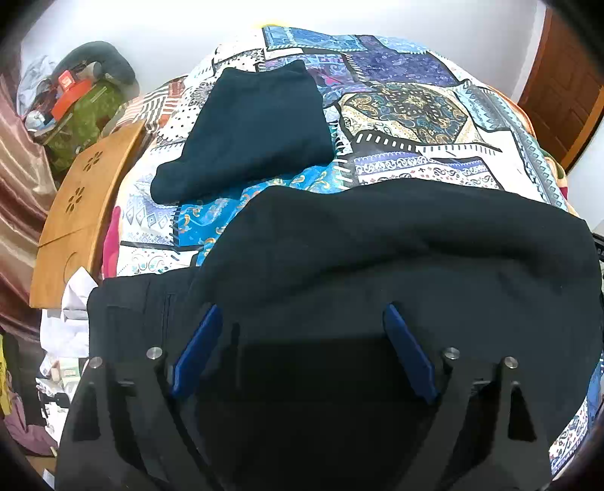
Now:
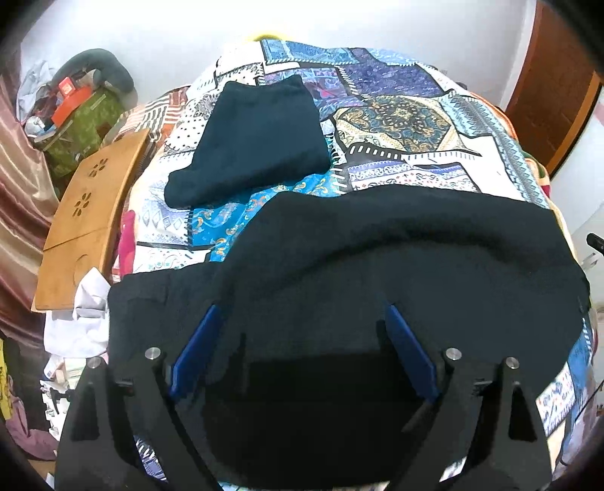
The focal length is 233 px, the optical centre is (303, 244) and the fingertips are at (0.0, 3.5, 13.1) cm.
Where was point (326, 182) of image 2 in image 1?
[328, 175]
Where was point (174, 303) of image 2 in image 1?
[157, 309]
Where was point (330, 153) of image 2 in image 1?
[333, 143]
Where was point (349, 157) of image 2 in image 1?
[355, 146]
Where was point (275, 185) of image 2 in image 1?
[271, 178]
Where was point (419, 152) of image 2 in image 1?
[435, 143]
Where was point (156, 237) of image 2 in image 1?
[140, 236]
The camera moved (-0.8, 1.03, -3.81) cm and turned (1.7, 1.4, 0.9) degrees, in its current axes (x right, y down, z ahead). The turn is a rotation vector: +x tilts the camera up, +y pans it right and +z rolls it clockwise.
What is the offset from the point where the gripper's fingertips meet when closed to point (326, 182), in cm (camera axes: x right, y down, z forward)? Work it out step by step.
Same point in image 1: (328, 175)
Lens distortion: small
Without the rotation = (328, 175) rotated by (-1.7, -1.4, -0.9) degrees = (321, 182)
Shift in x = 321 - 326 = -5 px, too small to triangulate
Estimated depth: about 24.5 cm
Right of the camera: about 2.6 cm
Down from the camera: about -6.7 cm
Offset = (right, down, depth) - fingertips = (2.6, -6.7, 24.5) - (0.0, 3.5, 13.1) = (2.6, -10.2, 11.4) cm
Would the fingertips close on that exact spot? no
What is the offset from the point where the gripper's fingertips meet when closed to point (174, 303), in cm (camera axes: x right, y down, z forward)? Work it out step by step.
Same point in image 1: (157, 309)
Lens distortion: too large to triangulate
Estimated depth: about 19.6 cm
Right of the camera: about -12.4 cm
Down from the camera: about 5.7 cm
Offset = (right, down, depth) - fingertips = (-12.4, 5.7, 19.6) - (0.0, 3.5, 13.1) = (-12.4, 2.2, 6.5) cm
Would the fingertips close on that exact spot? no
